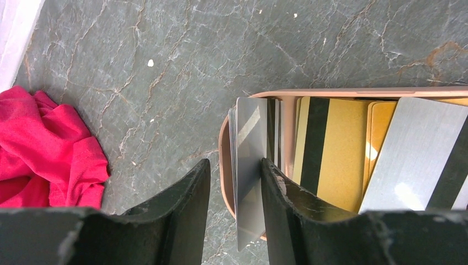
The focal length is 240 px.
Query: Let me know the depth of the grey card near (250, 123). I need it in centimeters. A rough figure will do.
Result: 13cm
